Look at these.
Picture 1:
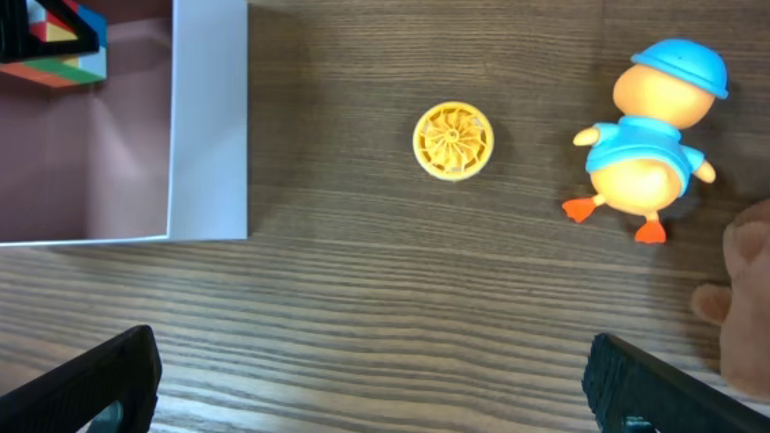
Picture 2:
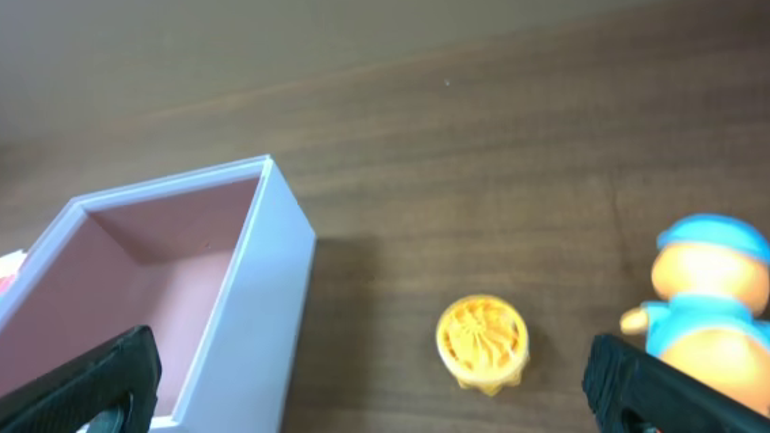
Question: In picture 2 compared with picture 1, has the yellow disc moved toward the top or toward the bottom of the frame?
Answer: Toward the bottom

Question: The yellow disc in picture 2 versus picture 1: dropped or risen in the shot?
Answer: Dropped

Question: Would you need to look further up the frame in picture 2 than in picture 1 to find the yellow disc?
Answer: No

